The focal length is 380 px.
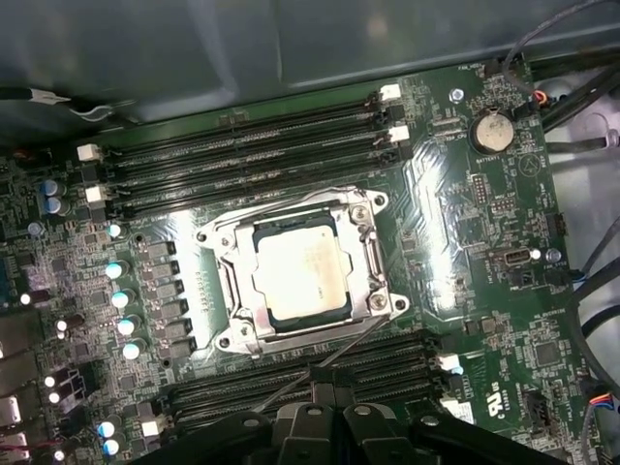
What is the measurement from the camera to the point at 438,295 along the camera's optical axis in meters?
0.21

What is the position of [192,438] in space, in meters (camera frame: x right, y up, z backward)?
(-0.029, -0.050, -0.095)

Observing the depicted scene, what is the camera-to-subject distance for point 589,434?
0.693ft

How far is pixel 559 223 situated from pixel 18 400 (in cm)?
29.1

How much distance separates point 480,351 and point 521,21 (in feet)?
0.54

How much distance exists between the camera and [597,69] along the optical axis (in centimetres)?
22.4

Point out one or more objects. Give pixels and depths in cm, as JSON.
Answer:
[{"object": "green motherboard", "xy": [466, 242], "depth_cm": 20.7}, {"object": "thin socket lever", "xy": [339, 353], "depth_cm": 20.1}, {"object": "cpu", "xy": [300, 276], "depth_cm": 19.6}]

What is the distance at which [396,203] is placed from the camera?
0.674 feet

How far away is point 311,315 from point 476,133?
129 mm

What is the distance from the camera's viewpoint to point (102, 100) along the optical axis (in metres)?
0.17

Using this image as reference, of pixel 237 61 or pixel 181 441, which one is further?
pixel 237 61

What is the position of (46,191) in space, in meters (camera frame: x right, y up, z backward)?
(-0.132, 0.023, -0.190)

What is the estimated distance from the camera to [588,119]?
0.740ft

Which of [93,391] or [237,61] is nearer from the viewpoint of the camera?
[237,61]

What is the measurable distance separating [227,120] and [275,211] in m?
0.05

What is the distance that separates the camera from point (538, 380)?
0.688 feet

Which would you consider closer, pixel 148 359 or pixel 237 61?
pixel 237 61

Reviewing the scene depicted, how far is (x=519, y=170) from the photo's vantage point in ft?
0.68
